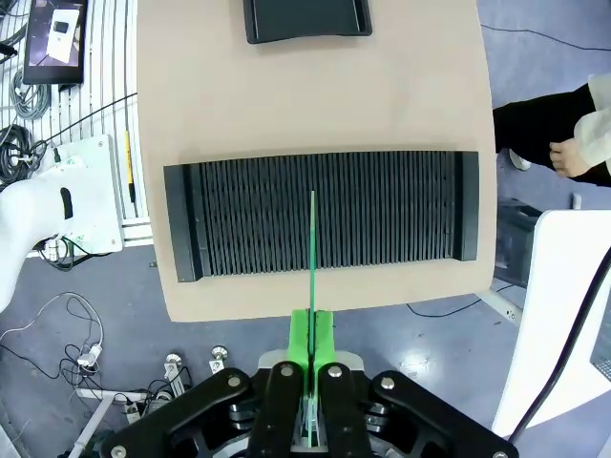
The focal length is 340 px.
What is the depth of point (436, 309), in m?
1.61
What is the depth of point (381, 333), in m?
1.62
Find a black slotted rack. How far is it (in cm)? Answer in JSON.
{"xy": [240, 215], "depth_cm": 50.9}
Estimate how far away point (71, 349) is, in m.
1.54
